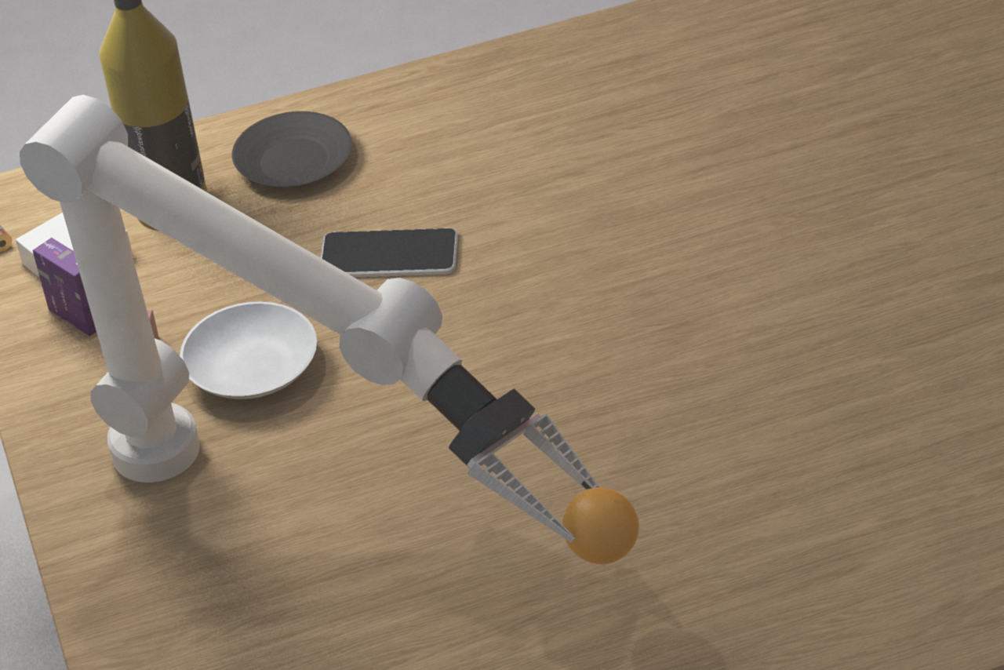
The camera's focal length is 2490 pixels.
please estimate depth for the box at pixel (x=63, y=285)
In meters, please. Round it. Approximately 2.8 m.
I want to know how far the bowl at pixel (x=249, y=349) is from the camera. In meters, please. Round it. Approximately 2.8 m.
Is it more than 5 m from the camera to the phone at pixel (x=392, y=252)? Nope.
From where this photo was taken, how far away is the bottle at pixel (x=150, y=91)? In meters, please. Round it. Approximately 2.8 m.
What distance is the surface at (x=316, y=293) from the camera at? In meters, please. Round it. Approximately 2.4 m.
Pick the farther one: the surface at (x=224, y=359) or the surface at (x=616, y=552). The surface at (x=224, y=359).
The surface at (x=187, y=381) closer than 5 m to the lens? Yep.
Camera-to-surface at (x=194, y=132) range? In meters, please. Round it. Approximately 2.9 m.
